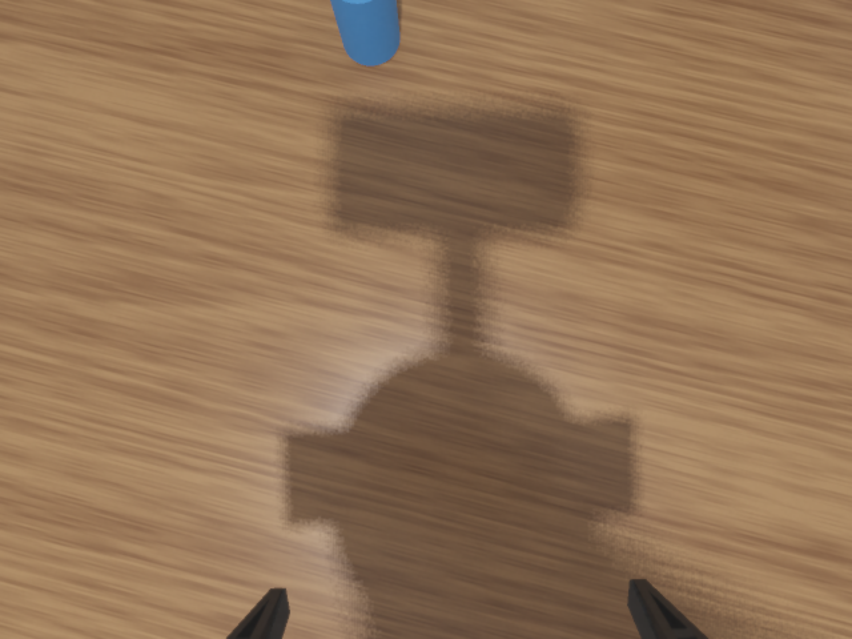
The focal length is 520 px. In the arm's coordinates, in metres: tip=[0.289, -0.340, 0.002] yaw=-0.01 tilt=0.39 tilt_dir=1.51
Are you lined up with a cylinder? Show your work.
Cylinder: pixel (368, 29)
Going straight down, the gripper lands at: (446, 486)
Offset right in the image ≈ -0.021 m
Offset up in the image ≈ 0.160 m
Image right, in the arm's axes = (cos(yaw), sin(yaw)) = (cos(-0.01), sin(-0.01)) = (1.000, -0.010)
Image up, in the arm's axes = (-sin(yaw), cos(yaw)) = (0.010, 1.000)
Move = offset right × image right + offset up × image up = -0.021 × (1.000, -0.010) + 0.160 × (0.010, 1.000) = (-0.019, 0.160) m
New position = tip + move = (0.289, -0.340) + (-0.019, 0.160) = (0.270, -0.180) m
Length of the move = √((-0.019)² + 0.160²) = 0.161 m
Lined up (within 0.02 m)? 0.161 ≥ 0.02, so no
